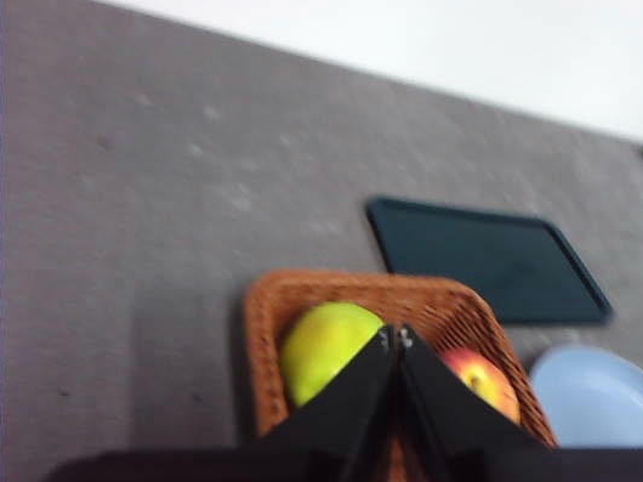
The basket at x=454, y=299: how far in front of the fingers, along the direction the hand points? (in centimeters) 27.8 cm more.
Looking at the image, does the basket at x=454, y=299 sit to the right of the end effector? yep
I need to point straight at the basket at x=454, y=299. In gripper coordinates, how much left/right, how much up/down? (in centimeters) It's 4.7 cm right and 13.3 cm down.
